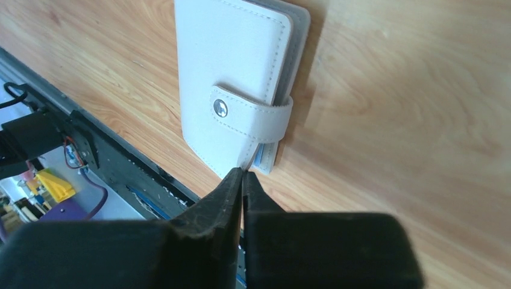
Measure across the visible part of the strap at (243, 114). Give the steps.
Real size ≈ 4.5 cm
Opposite edges: (210, 110), (288, 121)
Size in pixels = √((288 - 210)² + (121 - 110)²) = 79 px
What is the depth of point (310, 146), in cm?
15.0
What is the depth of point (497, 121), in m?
0.094
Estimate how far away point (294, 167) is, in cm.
16.5
